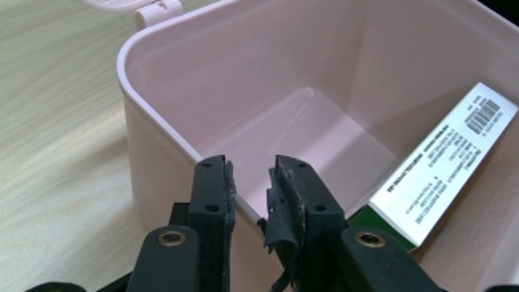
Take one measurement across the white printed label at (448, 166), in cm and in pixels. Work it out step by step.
Real size ~ 2.8 cm
Opposite edges: (421, 144), (465, 180)
Size in pixels = sqrt((465 - 421)**2 + (180 - 144)**2) = 57 px
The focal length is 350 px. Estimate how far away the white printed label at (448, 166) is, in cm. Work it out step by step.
Depth = focal length * real size / size in pixels = 350 * 2.8 / 57 = 17.2 cm
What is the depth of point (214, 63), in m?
0.190
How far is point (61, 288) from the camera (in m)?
0.061
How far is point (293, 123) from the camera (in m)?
0.301
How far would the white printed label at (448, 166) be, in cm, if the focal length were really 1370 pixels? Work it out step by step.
Depth = focal length * real size / size in pixels = 1370 * 2.8 / 57 = 67.3 cm
